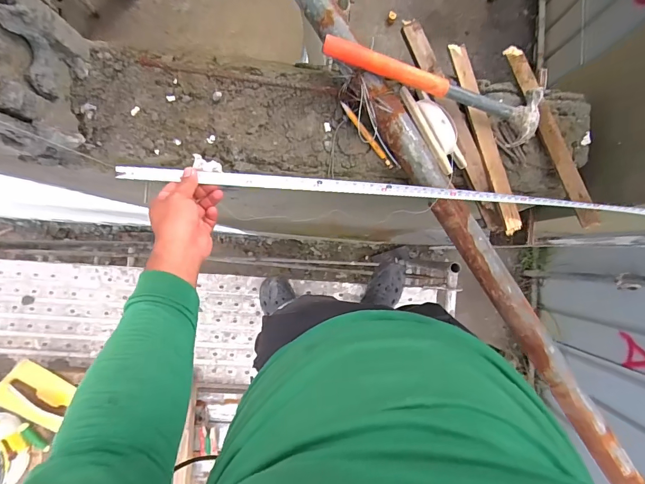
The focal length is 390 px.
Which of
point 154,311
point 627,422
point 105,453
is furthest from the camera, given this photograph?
point 627,422

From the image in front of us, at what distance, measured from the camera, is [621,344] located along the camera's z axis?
6.336 feet

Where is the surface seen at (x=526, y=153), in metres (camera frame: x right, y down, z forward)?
(0.333, -0.144, 0.613)

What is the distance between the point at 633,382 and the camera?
1.880 meters

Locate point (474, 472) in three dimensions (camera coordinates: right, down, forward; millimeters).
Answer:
(91, 137, 227)

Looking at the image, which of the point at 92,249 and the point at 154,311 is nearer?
the point at 154,311

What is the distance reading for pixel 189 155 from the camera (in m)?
0.644

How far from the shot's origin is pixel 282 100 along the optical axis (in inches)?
24.89

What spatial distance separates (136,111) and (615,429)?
2.366 m

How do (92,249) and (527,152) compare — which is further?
(92,249)

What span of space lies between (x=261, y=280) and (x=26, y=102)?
3.324 feet

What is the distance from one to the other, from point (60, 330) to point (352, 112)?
54.55 inches

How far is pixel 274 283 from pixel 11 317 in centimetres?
93.3

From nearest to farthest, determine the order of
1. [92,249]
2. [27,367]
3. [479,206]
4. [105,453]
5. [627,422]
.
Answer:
[105,453] < [479,206] < [27,367] < [627,422] < [92,249]

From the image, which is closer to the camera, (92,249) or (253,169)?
(253,169)

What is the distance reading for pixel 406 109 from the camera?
0.589 meters

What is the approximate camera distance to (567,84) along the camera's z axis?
876 millimetres

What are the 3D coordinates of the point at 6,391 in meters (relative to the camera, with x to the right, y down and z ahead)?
(-0.943, 0.448, 1.282)

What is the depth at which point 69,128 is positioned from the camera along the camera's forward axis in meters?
0.583

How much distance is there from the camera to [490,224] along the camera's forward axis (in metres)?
0.616

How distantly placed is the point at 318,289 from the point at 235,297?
301mm

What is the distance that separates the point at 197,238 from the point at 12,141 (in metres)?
0.262

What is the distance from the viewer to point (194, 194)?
0.613m
